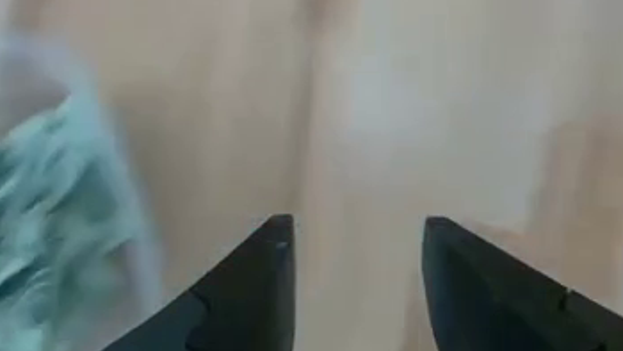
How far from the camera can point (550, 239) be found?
24.1cm

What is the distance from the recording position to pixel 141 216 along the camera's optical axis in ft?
0.73

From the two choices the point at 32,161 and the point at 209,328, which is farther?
the point at 32,161

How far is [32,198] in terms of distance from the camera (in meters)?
0.20

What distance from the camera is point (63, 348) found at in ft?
0.66

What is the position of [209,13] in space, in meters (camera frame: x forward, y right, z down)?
(0.223, -0.040, -0.064)

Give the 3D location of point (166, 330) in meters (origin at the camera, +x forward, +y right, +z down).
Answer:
(0.065, -0.016, 0.017)

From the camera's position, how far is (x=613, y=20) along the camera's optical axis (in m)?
0.24

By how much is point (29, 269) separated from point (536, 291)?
174mm

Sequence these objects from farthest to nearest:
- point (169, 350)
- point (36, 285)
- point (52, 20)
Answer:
point (52, 20) > point (36, 285) > point (169, 350)

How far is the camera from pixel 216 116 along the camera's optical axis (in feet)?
0.74

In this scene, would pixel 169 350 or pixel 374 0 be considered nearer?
pixel 169 350

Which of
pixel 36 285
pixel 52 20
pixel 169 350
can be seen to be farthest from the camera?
pixel 52 20

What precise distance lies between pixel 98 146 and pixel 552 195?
0.18 m

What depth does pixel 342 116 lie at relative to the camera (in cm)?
23.0

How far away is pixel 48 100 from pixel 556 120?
0.20 meters

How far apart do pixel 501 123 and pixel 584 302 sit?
17.2cm

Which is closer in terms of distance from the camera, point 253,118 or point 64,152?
point 64,152

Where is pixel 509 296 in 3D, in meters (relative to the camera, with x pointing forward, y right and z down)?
(0.074, 0.025, 0.015)

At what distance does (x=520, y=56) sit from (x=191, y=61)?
0.13 metres

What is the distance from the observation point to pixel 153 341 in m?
0.06

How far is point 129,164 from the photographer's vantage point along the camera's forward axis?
0.22 m

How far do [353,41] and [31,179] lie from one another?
130 millimetres
